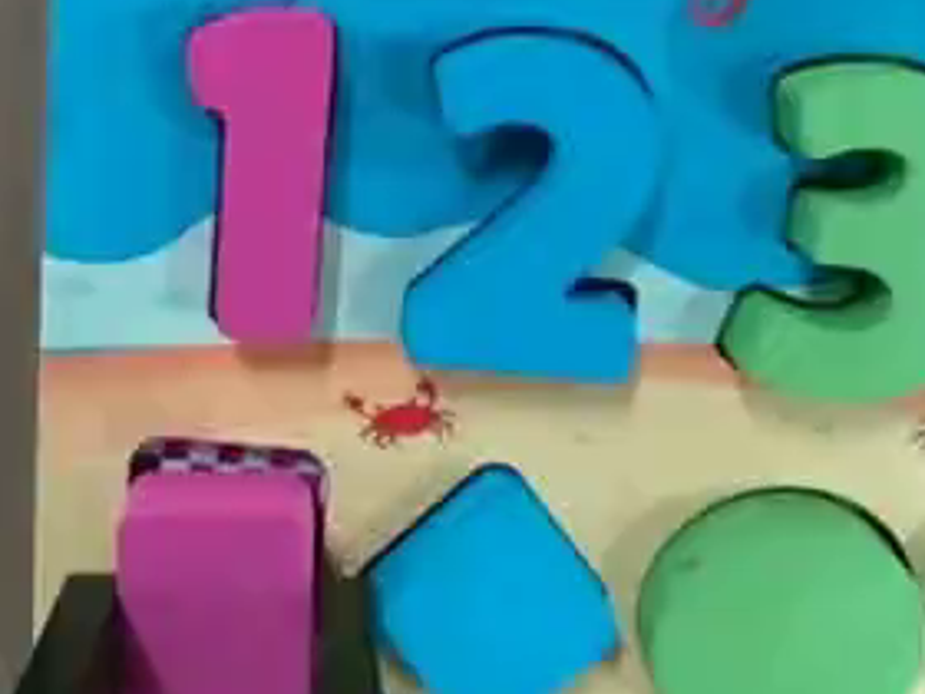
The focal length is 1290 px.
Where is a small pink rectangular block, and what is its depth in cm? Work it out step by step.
Location: (213, 550)
Opposite edges: (127, 614), (312, 614)
Size in pixels = 312 − 127 = 185 px
Real size ≈ 2.1 cm
Distance = focal length × real size ÷ size in pixels = 1290 × 2.1 ÷ 185 = 14.6 cm
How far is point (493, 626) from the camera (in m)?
0.150
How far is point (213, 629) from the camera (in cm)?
14.4
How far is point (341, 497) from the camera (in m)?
0.152
